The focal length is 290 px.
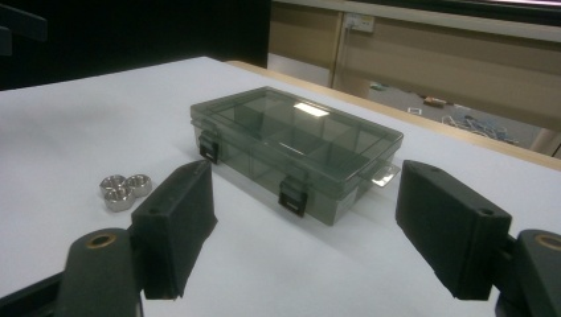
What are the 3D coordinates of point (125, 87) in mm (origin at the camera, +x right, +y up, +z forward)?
(-264, 121, 487)

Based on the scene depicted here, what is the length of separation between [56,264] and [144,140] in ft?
0.579

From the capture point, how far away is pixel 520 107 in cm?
133.0

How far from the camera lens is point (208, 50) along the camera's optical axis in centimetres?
128.3

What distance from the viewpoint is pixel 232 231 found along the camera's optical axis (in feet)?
0.770

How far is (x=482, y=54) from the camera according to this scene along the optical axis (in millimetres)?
1330

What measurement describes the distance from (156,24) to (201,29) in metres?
0.220

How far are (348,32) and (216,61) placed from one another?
1.264 meters

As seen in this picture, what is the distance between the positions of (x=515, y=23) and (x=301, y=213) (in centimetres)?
145.0

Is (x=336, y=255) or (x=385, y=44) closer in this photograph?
(x=336, y=255)

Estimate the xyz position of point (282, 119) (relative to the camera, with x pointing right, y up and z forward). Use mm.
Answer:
(3, 50, 369)

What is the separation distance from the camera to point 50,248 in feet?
0.692

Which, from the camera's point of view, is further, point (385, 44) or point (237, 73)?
point (385, 44)

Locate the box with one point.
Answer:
(294, 149)

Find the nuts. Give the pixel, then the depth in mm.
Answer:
(125,190), 253 mm

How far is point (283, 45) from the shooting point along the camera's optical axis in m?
2.000

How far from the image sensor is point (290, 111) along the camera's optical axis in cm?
37.7

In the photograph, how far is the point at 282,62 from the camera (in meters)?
2.827

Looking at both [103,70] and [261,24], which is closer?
[103,70]
